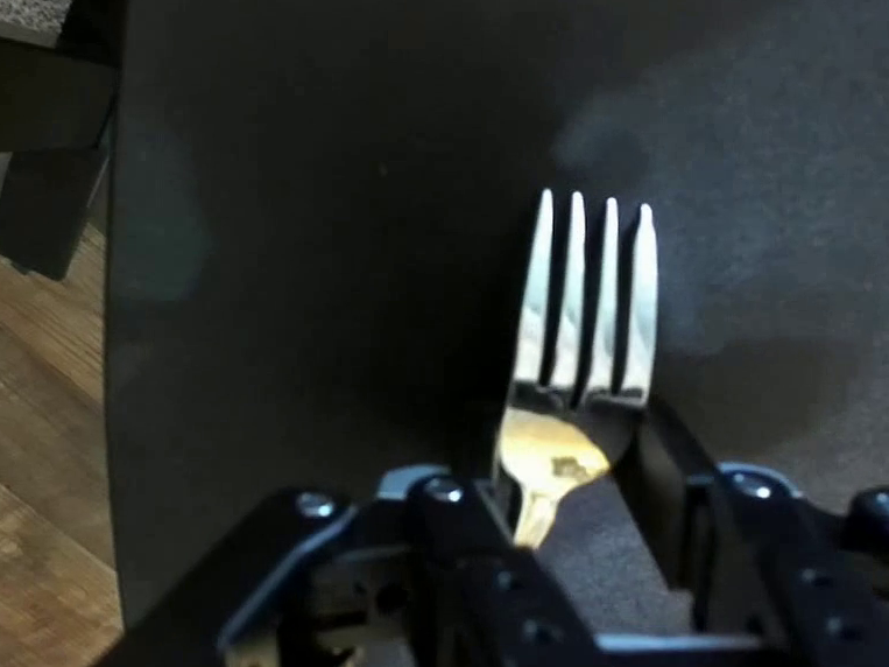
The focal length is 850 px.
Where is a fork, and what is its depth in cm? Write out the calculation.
Pixel: (579, 377)
Edges: (514, 362), (649, 386)
Size in pixels = √((649 − 514)² + (386 − 362)²) = 137 px
Actual size ≈ 2.4 cm
Depth = focal length × actual size / size in pixels = 850 × 2.4 / 137 = 14.9 cm
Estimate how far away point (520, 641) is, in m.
0.087
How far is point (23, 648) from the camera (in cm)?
106.9
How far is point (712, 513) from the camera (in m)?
0.131
